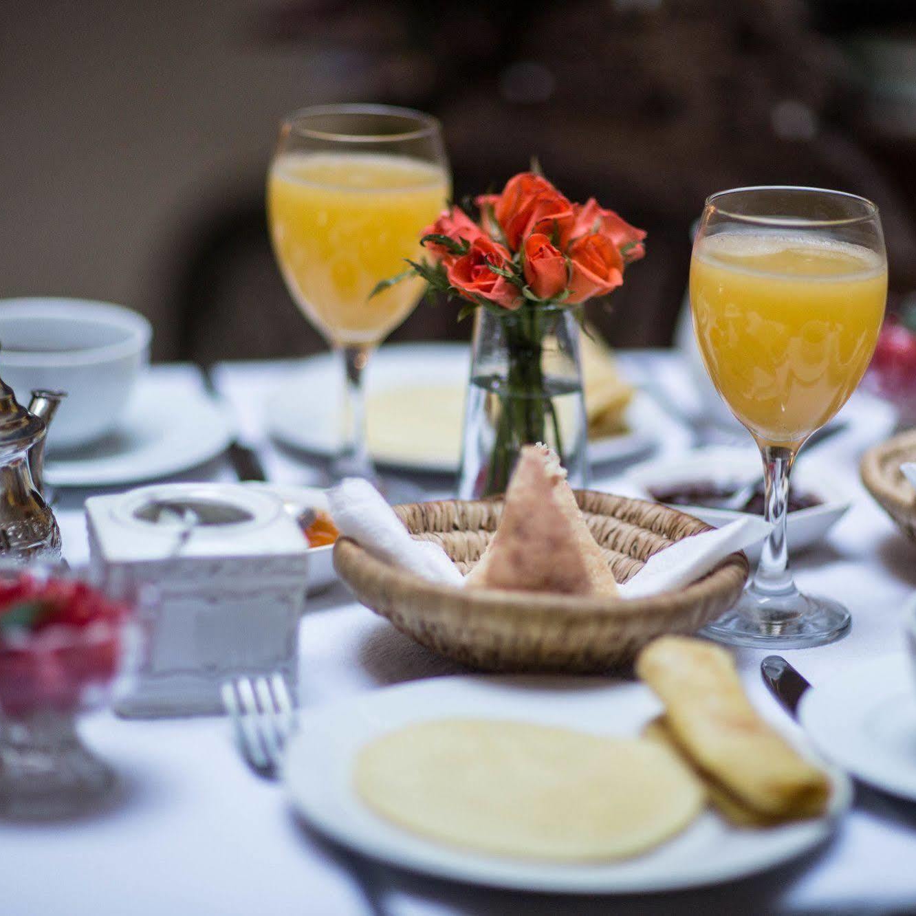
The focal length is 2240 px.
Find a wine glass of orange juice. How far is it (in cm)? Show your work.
Position in the image: (785, 360)
Endpoints: (777, 645), (789, 187)
Size in pixels = sqrt((789 - 777)^2 + (645 - 187)^2) = 458 px
Real size ≈ 20.9 cm
Distance = focal length * real size / size in pixels = 2240 * 20.9 / 458 = 102.2 cm
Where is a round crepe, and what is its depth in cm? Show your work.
Position in the image: (528, 788)
Endpoints: (355, 771), (701, 804)
Size in pixels = sqrt((701 - 355)^2 + (804 - 771)^2) = 348 px
Real size ≈ 12.8 cm
Distance = focal length * real size / size in pixels = 2240 * 12.8 / 348 = 82.4 cm
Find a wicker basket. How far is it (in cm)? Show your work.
Position in the image: (539, 613)
Endpoints: (353, 589), (741, 589)
Size in pixels = 741 - 353 = 388 px
Real size ≈ 16.0 cm
Distance = focal length * real size / size in pixels = 2240 * 16.0 / 388 = 92.4 cm
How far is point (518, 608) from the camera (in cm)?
89.6
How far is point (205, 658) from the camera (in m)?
0.910
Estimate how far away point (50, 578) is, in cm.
85.5
